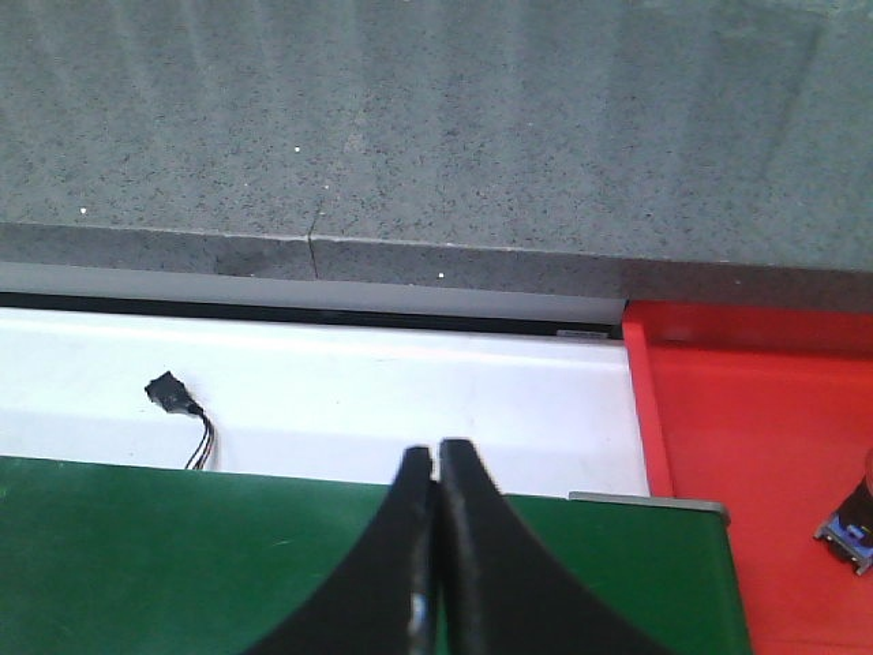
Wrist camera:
Prompt: how far ahead along the gripper direction is the small black plug seen at 165,389
Use centimeters.
Response: 32.8 cm

Prompt: On which side, left or right, of the fingers is the small black plug seen at 165,389?
Response: left

